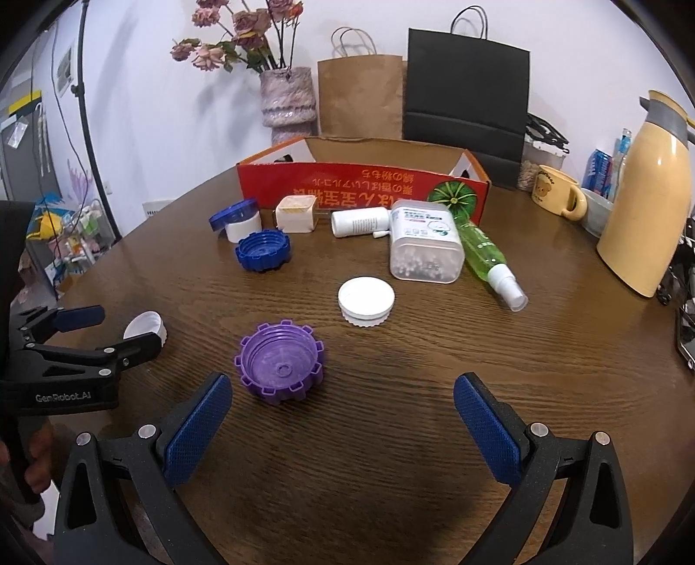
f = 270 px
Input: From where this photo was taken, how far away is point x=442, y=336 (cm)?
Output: 18.3
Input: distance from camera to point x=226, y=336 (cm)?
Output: 18.7
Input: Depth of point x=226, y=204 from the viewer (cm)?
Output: 38.7
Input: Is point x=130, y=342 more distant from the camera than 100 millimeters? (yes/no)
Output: Yes
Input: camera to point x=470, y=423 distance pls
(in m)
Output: 0.088
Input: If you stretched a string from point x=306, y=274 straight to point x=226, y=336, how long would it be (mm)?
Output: 90
